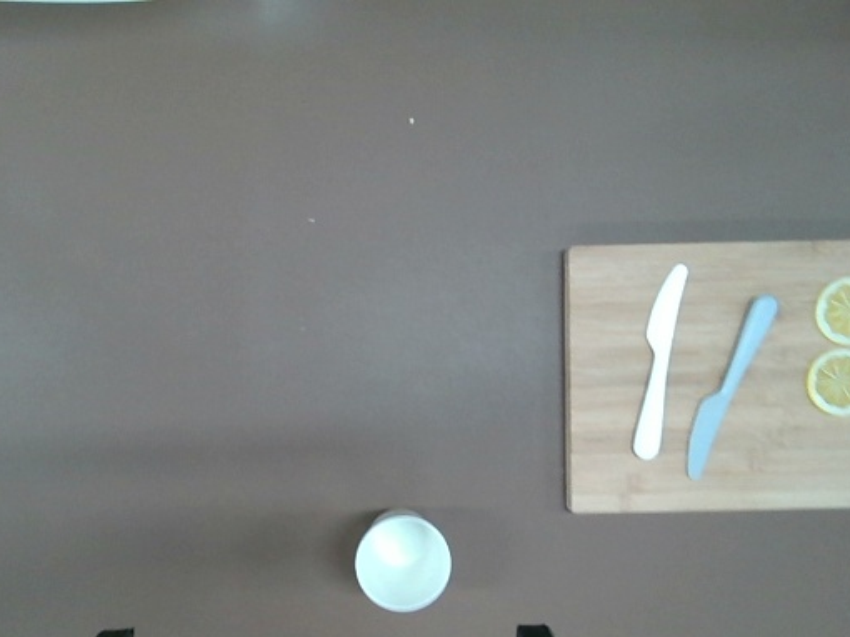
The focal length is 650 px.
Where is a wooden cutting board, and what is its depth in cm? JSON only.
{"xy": [785, 454], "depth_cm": 57.6}
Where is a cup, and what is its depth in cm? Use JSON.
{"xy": [404, 554], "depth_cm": 56.5}
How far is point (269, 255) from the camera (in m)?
0.588
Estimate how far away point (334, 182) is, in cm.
58.5
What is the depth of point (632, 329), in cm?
57.4
